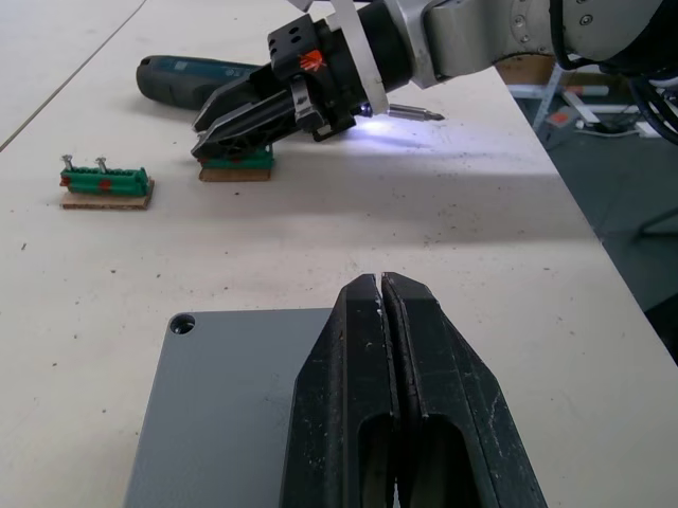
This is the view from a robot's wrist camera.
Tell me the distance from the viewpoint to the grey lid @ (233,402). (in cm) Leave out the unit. 11.1
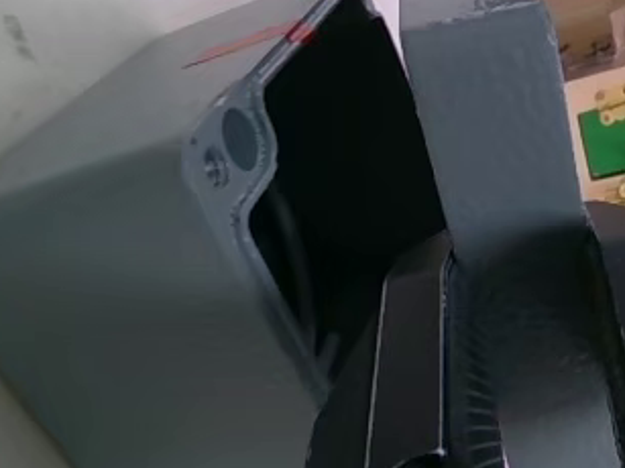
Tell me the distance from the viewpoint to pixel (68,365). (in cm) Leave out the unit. 10.6
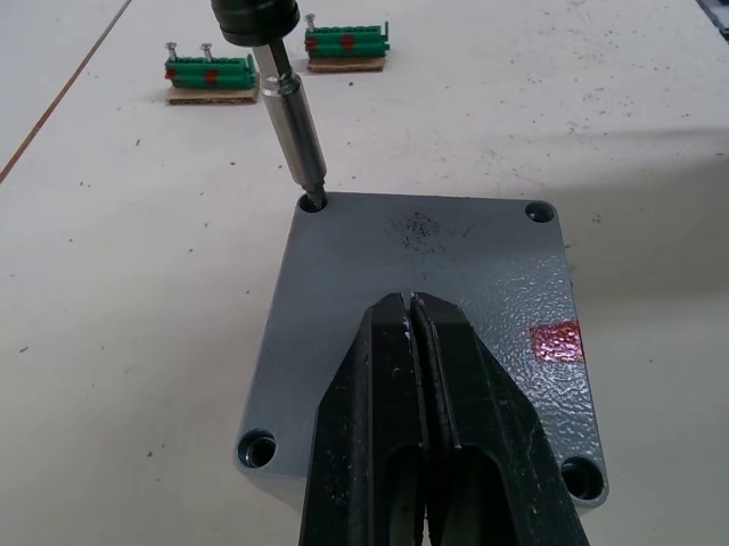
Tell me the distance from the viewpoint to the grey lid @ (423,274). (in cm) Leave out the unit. 10.8
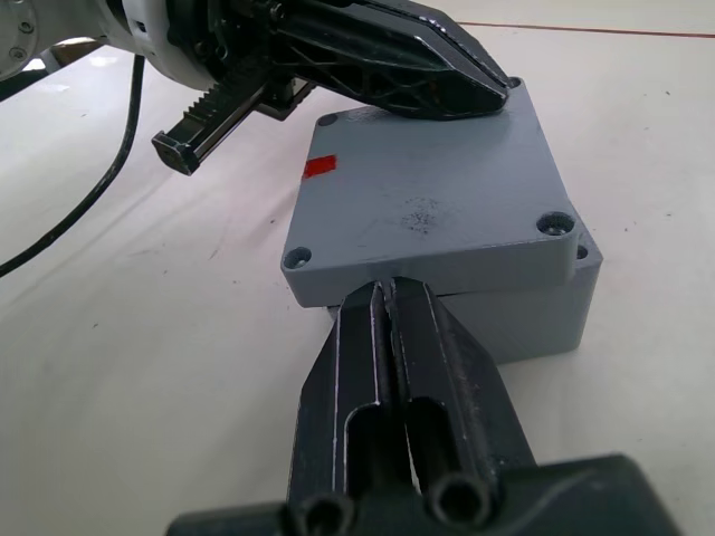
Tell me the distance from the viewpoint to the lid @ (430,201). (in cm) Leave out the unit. 10.8
